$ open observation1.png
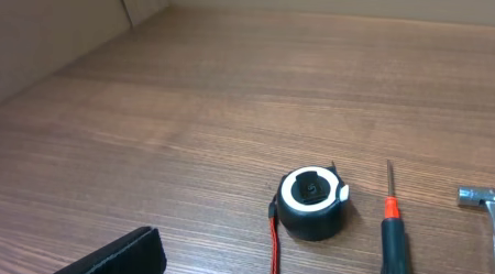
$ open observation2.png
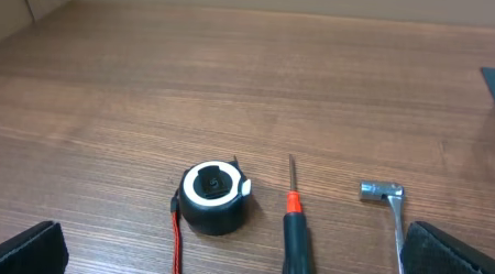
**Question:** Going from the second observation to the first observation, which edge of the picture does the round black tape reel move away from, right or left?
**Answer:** Left

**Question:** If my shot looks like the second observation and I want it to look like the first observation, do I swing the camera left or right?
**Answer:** Left

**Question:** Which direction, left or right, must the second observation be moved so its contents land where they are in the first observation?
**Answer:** Right

